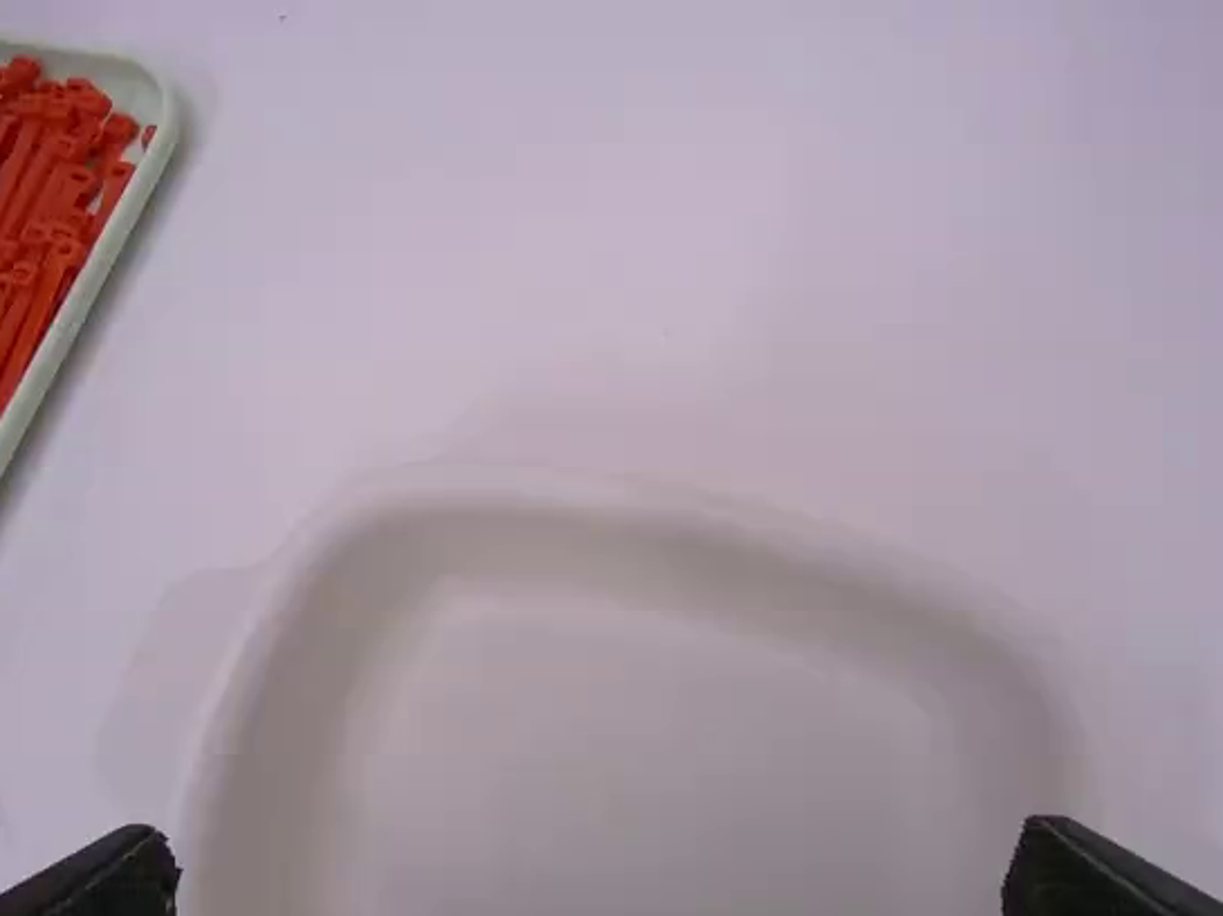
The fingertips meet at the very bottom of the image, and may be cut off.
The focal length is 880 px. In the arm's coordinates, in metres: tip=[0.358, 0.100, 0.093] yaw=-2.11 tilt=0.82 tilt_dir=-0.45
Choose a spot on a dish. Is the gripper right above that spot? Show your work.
Dish: pixel (633, 766)
Spot straight below the gripper: (654, 879)
Offset right in the image ≈ -0.004 m
Offset up in the image ≈ 0.027 m
Image right, in the arm's axes = (cos(yaw), sin(yaw)) = (cos(-2.11), sin(-2.11)) = (-0.513, -0.858)
Image up, in the arm's axes = (-sin(yaw), cos(yaw)) = (0.858, -0.513)
Move = offset right · image right + offset up · image up = -0.004 · (-0.513, -0.858) + 0.027 · (0.858, -0.513) = (0.025, -0.010) m
Goal = tip + move = (0.358, 0.100) + (0.025, -0.010) = (0.383, 0.090) m
Distance to move = √(0.025² + (-0.010)²) = 0.027 m
Lined up (within 0.02 m)? 0.027 ≥ 0.02, so no
